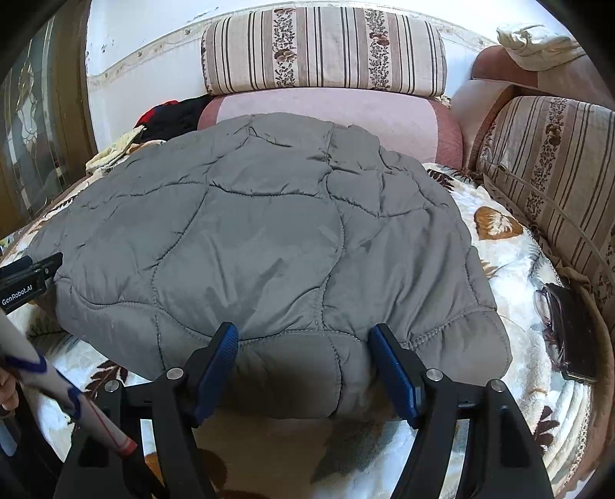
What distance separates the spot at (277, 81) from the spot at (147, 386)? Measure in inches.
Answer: 29.1 in
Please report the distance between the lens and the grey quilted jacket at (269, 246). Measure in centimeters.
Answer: 12.6 cm
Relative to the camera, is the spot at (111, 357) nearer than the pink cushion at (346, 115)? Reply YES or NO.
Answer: YES
